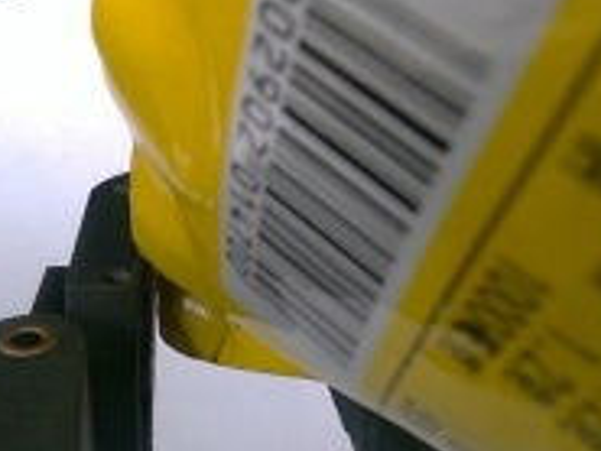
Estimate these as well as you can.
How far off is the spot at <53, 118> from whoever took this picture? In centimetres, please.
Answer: 31.7
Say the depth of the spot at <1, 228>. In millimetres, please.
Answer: 277
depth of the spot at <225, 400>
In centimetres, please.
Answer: 22.4
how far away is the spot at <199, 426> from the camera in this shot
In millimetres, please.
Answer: 219
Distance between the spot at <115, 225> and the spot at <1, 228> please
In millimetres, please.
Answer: 208
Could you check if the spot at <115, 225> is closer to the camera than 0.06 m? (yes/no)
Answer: no
